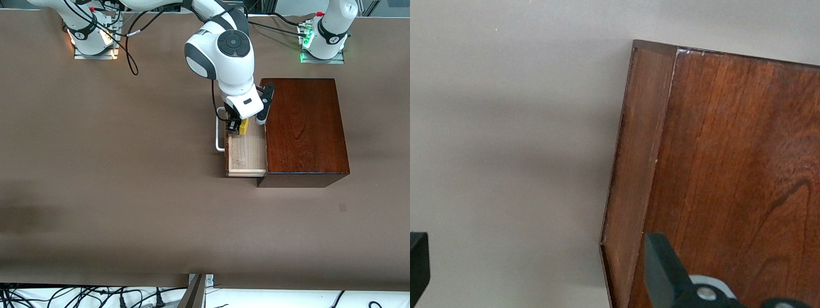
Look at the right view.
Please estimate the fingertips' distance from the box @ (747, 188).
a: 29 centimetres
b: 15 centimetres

a

